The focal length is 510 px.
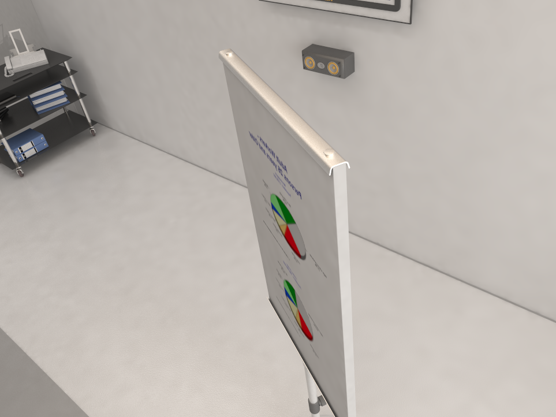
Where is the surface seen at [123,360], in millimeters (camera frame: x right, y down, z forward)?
(-967, 955, 3208)

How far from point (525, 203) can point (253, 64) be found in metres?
1.94

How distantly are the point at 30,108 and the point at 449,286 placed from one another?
4284 mm

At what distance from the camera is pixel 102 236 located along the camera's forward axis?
4174mm

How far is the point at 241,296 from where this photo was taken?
11.5 feet

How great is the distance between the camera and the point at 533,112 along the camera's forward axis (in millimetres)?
2435

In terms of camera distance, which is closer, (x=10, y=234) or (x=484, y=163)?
(x=484, y=163)

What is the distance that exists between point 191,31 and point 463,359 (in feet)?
9.43

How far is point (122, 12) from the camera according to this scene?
4.20 metres

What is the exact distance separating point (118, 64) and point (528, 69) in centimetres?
359

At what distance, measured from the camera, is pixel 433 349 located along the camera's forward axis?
3008 mm

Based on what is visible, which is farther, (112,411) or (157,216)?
(157,216)

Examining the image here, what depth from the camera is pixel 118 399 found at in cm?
300

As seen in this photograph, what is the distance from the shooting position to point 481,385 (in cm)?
280

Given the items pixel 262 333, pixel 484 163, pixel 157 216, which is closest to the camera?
pixel 484 163

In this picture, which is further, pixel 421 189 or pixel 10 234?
pixel 10 234

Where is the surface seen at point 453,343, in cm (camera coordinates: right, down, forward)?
(104, 80, 302)

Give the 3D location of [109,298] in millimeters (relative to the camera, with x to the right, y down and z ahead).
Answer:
(-1193, 638, 3633)

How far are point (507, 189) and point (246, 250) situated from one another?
187cm

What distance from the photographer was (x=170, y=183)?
4.64 metres

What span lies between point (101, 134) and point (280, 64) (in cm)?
287

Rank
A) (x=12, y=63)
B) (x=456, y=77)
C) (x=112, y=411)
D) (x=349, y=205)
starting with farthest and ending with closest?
(x=12, y=63), (x=349, y=205), (x=112, y=411), (x=456, y=77)

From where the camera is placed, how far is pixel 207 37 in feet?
12.1
